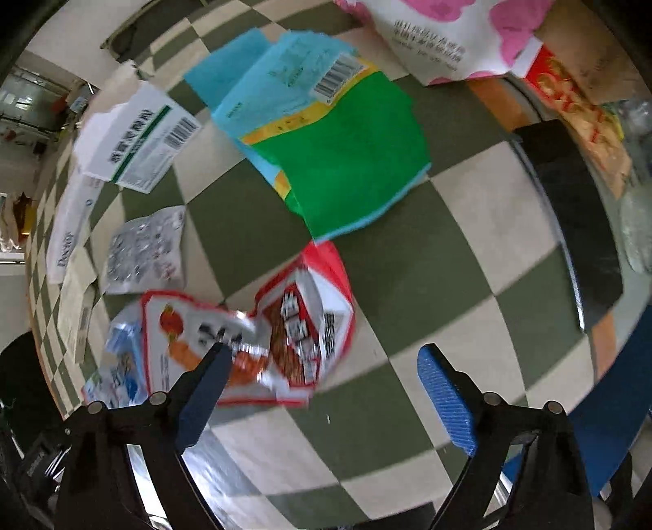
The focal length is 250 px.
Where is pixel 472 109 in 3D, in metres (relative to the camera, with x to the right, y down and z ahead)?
(0.096, -0.110, 0.114)

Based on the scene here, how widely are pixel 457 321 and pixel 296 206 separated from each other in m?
0.104

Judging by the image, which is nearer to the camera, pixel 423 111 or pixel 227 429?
pixel 423 111

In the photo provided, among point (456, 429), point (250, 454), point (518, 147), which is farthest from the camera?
point (250, 454)

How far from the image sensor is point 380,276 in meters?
0.126

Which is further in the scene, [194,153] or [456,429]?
[194,153]

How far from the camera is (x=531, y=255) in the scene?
110 mm

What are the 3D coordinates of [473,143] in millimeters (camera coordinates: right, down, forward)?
(89, -81, 116)

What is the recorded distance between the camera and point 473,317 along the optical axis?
117 millimetres

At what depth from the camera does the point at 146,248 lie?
0.493ft

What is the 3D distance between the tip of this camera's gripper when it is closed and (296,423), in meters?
0.054

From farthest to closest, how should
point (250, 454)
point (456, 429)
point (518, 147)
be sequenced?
point (250, 454) → point (518, 147) → point (456, 429)

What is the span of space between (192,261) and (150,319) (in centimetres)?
4.7

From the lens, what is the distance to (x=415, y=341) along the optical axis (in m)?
0.122

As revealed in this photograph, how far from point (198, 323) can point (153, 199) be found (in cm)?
10.7

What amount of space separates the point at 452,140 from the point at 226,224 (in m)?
0.144

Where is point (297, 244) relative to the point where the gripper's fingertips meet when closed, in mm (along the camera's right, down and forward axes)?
(-16, -55, 3)

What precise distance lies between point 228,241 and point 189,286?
0.131ft

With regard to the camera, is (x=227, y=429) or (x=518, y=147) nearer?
(x=518, y=147)

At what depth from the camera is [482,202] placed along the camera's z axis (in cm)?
11.6

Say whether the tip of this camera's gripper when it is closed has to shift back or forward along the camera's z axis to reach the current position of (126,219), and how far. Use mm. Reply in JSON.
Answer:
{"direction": "forward", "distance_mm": 30}

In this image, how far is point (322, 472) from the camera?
130mm

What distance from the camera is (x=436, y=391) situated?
81 millimetres

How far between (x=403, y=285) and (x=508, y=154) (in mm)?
111

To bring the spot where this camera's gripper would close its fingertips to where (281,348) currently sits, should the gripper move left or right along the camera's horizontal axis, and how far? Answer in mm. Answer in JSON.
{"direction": "left", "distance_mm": 24}

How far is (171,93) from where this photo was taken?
155mm

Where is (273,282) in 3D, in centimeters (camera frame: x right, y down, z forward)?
(-2.7, 0.2, 13.1)
